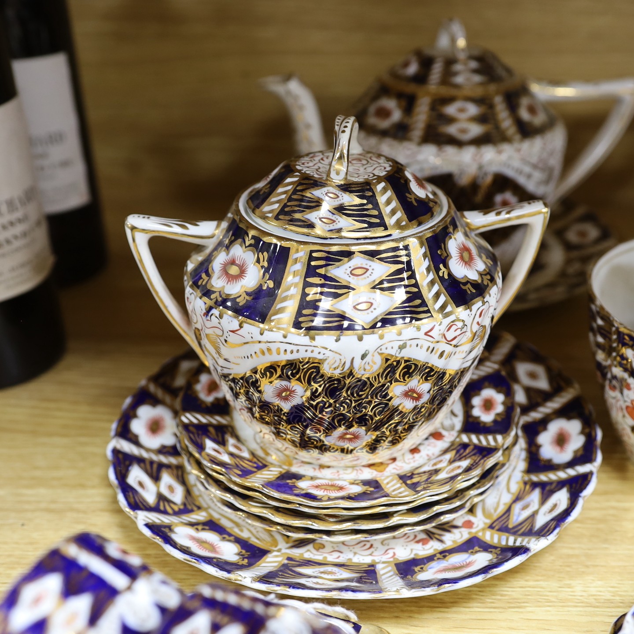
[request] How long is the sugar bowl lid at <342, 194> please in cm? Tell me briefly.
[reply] Looks like 7.7 cm.
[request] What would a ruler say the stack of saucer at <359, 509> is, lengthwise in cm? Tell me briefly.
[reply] Maybe 19.6 cm.
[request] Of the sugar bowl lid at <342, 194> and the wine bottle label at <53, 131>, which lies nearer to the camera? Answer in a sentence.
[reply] The sugar bowl lid is closer.
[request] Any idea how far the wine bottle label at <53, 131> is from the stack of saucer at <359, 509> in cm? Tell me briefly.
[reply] About 29.6 cm apart.
